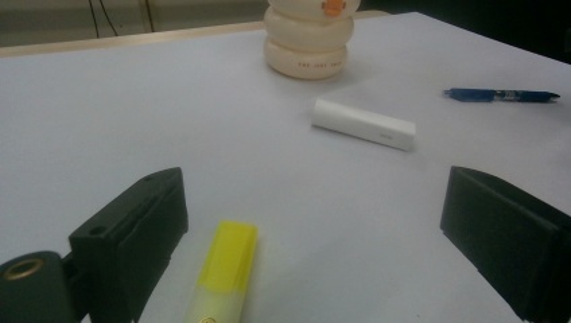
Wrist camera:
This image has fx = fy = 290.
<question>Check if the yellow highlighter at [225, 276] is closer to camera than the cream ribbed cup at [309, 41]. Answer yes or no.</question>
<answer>yes</answer>
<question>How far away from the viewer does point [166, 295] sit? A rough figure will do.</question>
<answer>148 millimetres</answer>
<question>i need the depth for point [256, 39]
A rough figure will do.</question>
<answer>421 millimetres</answer>
